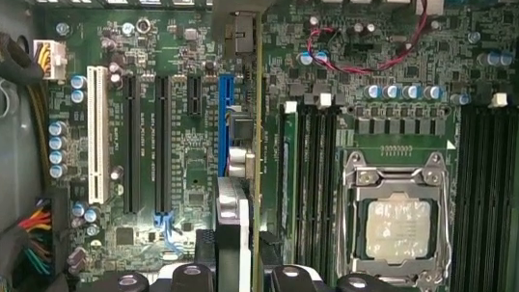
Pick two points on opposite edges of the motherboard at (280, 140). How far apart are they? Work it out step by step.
True size ≈ 30.8 cm
Endpoints: (52, 124), (514, 157)
Size in the image = √((514 - 52)² + (157 - 124)²) = 463 px
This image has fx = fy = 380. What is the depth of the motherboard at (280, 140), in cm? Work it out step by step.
Depth = focal length · true size / size in the image = 380 · 30.8 / 463 = 25.3 cm
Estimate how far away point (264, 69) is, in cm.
24.9
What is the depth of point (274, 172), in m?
0.253
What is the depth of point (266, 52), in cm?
24.8
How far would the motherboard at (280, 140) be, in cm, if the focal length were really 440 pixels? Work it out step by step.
Depth = focal length · true size / size in the image = 440 · 30.8 / 463 = 29.3 cm
